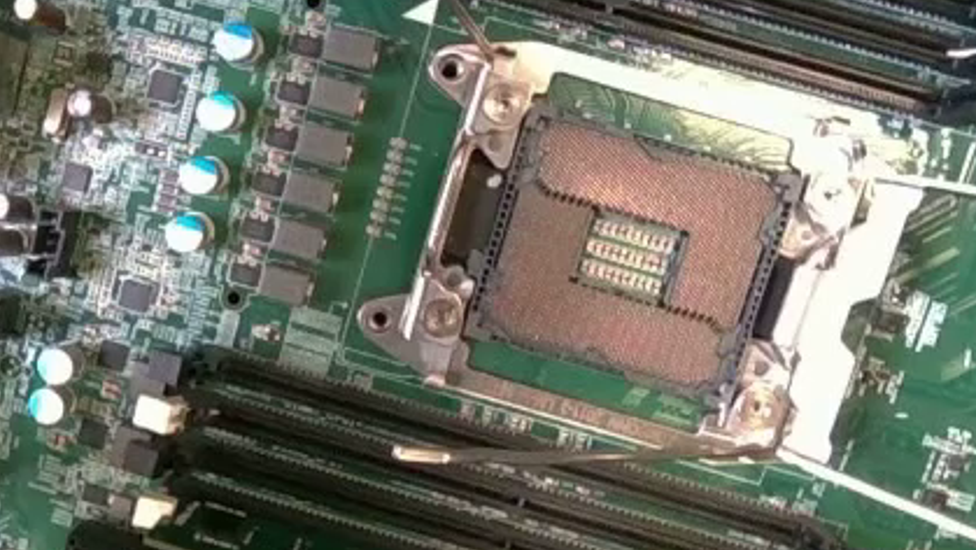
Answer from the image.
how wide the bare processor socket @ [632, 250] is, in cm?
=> About 5.7cm.
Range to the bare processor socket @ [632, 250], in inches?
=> About 7.8in.
